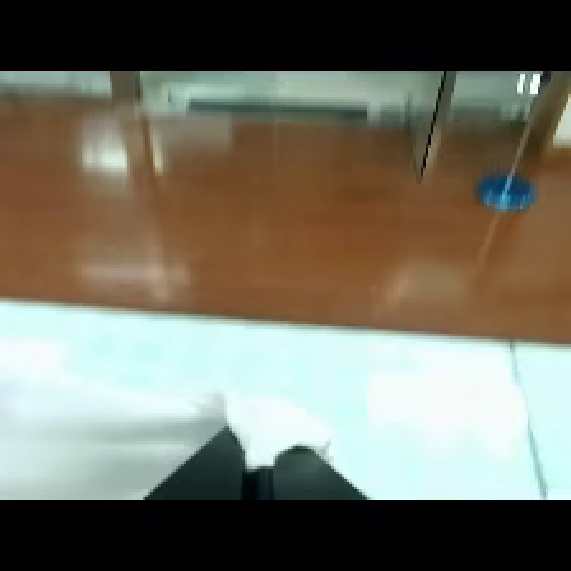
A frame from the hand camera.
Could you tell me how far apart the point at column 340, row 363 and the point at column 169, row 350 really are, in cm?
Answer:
25.7
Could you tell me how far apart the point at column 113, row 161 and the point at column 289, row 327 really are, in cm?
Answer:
59.4
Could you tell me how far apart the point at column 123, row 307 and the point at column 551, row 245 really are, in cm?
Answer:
75.3
